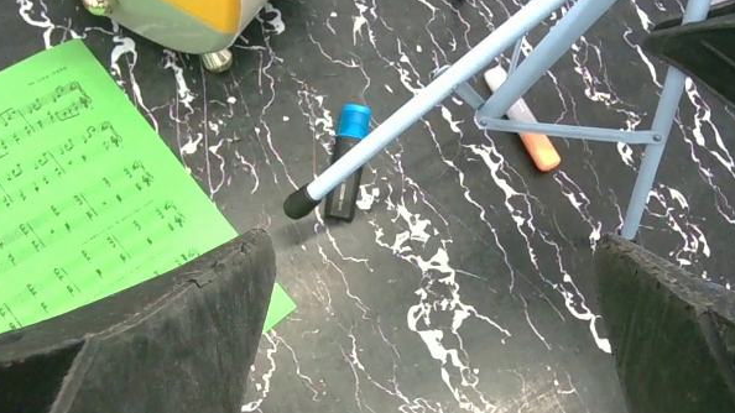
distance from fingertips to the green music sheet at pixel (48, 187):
38.9 cm
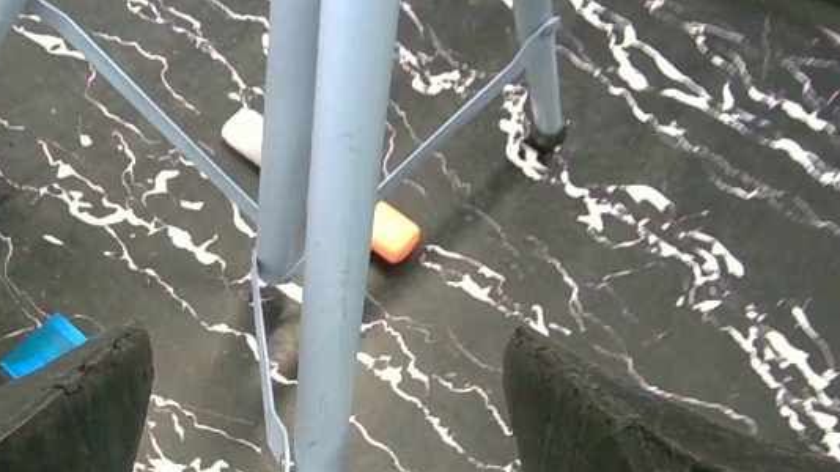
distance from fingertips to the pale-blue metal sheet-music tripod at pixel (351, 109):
5.4 cm
